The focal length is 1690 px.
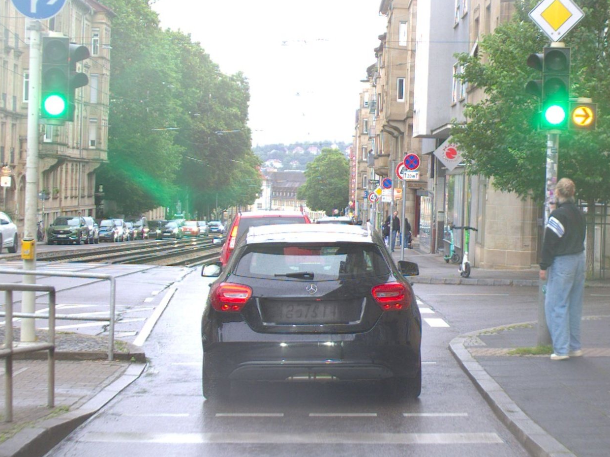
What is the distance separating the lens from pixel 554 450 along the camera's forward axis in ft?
33.1

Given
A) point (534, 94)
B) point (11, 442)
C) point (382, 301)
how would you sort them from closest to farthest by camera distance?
point (11, 442)
point (382, 301)
point (534, 94)

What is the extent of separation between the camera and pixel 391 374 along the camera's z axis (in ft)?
41.8

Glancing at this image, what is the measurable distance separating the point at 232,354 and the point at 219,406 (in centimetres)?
45

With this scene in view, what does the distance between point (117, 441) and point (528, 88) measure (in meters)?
24.6

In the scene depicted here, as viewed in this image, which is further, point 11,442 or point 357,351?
point 357,351

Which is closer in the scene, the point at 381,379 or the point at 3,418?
the point at 3,418

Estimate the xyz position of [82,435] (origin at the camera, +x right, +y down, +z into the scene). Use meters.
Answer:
(-1.51, 1.40, 11.51)

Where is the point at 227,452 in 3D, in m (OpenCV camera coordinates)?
(-0.50, 1.42, 10.79)

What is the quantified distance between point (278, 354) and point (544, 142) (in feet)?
74.6

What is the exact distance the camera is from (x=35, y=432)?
1064 centimetres

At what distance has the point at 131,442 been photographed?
1125cm

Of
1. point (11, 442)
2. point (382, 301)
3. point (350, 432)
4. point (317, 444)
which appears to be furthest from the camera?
point (382, 301)

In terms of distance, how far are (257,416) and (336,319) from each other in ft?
3.10

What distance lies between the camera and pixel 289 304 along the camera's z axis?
12.9 metres

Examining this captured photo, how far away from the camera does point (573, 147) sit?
34.5 meters

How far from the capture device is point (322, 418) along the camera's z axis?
41.6 ft

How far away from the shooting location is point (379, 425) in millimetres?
12419

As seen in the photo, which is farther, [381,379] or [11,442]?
[381,379]

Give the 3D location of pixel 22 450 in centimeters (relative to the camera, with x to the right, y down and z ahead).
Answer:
(-163, 128, 982)

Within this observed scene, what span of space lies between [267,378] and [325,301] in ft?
2.41

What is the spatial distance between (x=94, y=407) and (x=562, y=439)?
13.0ft

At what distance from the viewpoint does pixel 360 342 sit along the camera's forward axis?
41.9 ft
